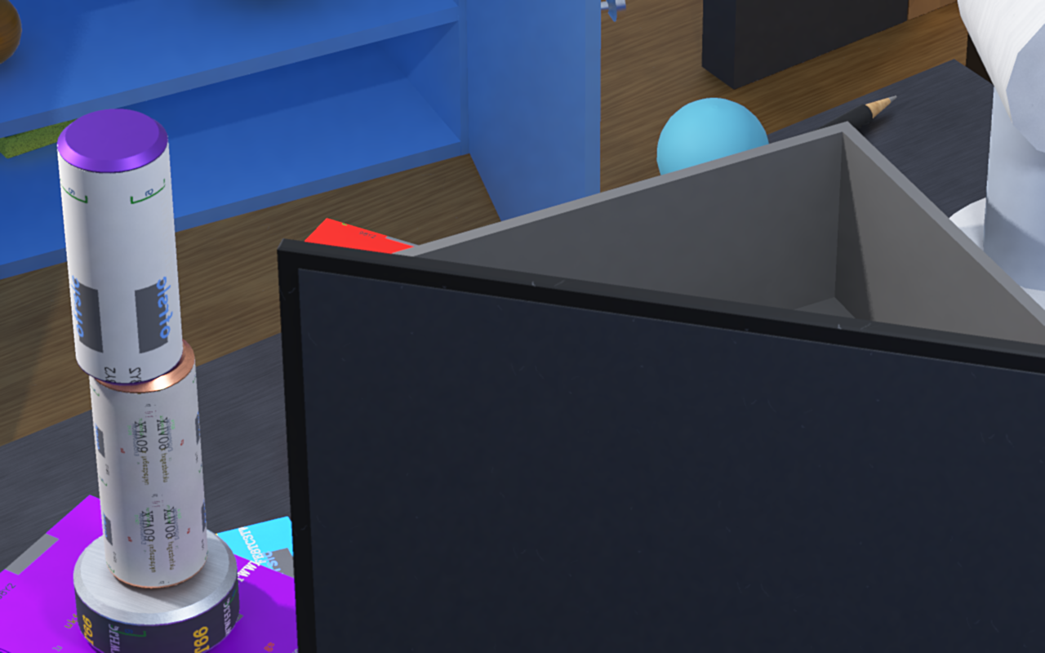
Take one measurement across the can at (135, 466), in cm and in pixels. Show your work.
Physical size ≈ 5.2 cm
Edge pixels: (98, 470), (201, 461)
Size in pixels = √((201 − 98)² + (470 − 461)²) = 103 px
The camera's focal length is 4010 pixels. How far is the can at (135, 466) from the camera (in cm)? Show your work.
Depth = focal length × physical size / size in pixels = 4010 × 5.2 / 103 = 202.4 cm
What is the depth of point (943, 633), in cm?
166.2
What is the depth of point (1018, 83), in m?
2.21
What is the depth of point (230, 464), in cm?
225.2
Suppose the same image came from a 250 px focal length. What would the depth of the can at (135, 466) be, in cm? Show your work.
Depth = focal length × physical size / size in pixels = 250 × 5.2 / 103 = 12.6 cm
